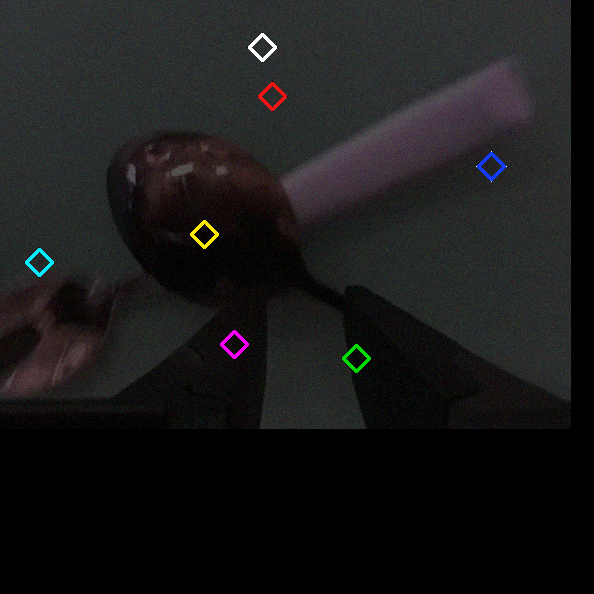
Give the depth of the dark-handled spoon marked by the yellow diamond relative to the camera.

106 mm

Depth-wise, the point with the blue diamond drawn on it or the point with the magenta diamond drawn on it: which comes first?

the point with the magenta diamond drawn on it

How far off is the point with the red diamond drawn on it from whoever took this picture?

115 mm

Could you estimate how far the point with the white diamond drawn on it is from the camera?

113 mm

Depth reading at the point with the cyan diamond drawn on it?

122 mm

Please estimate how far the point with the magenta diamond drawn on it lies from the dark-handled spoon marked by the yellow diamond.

38 mm

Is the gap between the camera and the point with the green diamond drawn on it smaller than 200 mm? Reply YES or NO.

YES

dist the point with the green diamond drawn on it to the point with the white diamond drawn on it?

75 mm

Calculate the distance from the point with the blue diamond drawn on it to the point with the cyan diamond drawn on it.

121 mm

